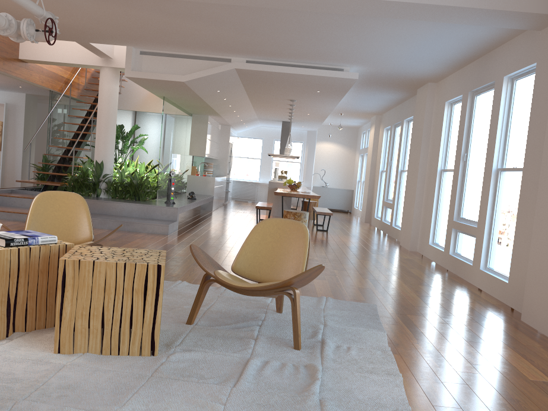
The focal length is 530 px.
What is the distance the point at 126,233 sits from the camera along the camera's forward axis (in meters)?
7.54

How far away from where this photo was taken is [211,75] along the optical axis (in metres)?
7.77

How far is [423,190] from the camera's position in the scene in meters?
8.52

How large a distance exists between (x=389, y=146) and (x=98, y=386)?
10.1 metres

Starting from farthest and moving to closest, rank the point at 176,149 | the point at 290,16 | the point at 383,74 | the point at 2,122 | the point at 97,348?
the point at 2,122 > the point at 176,149 > the point at 383,74 > the point at 290,16 > the point at 97,348

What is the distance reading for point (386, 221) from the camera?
11.6 metres

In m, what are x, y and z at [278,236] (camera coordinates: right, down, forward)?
(0.03, 0.23, 3.88)

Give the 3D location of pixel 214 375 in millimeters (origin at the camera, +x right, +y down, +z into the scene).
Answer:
(-310, 880, 2707)

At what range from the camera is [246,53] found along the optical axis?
7468mm

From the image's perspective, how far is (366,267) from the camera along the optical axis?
21.5ft

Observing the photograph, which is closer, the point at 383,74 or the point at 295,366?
the point at 295,366

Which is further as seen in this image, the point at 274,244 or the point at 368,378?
the point at 274,244

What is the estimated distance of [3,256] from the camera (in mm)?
2882

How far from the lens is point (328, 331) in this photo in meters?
3.66

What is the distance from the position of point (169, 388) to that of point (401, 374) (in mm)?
1287

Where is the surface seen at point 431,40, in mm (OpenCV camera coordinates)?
(1765, -1855, 5957)

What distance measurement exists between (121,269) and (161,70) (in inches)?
221

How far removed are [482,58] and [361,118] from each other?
773cm

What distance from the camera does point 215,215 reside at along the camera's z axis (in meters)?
11.7

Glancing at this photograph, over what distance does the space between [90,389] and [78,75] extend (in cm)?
1032

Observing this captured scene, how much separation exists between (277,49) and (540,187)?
3934mm

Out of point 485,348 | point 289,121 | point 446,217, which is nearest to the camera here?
point 485,348

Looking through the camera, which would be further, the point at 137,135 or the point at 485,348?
the point at 137,135
